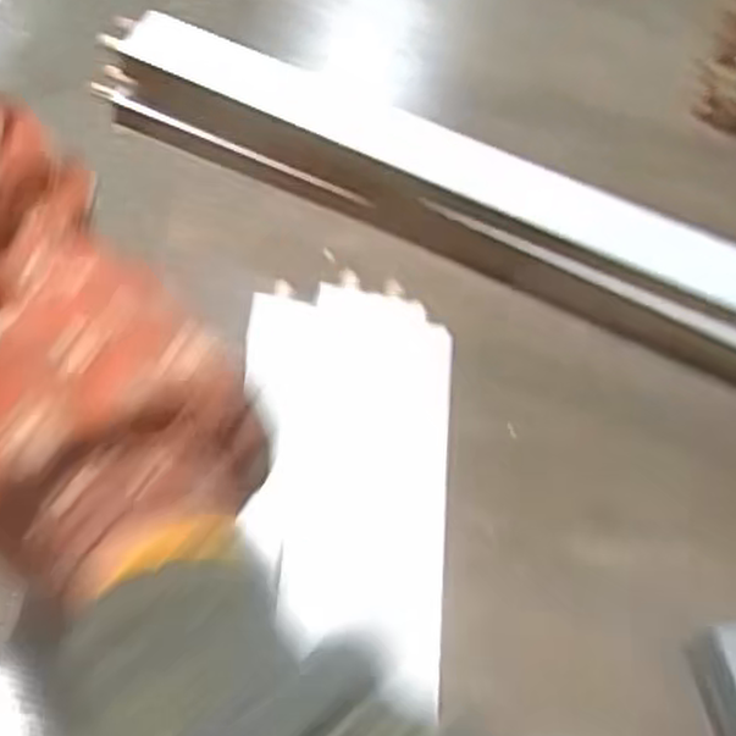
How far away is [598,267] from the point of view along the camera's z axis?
0.510 m

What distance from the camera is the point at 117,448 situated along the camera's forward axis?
21.0 cm

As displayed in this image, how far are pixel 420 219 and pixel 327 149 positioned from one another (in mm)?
66

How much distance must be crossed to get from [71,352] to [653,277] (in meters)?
0.377

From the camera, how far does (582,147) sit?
635mm

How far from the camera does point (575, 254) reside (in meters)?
0.508

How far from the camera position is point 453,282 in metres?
0.524

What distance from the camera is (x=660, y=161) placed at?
2.122 feet

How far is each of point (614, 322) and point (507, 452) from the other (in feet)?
0.361

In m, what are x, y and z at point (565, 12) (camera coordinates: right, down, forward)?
(0.138, -0.263, 0.736)

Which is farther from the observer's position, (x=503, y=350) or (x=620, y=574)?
(x=503, y=350)

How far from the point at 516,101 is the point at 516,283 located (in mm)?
178

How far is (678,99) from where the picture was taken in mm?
683

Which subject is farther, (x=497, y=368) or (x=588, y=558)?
(x=497, y=368)

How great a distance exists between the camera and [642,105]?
675 mm

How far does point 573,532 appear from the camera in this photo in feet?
1.467

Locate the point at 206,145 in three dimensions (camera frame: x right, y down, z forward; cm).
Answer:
(-10.1, -13.2, 52.6)

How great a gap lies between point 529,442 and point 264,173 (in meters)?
0.222

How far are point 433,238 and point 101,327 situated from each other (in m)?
0.331

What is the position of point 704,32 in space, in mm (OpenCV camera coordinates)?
(229, -233, 714)
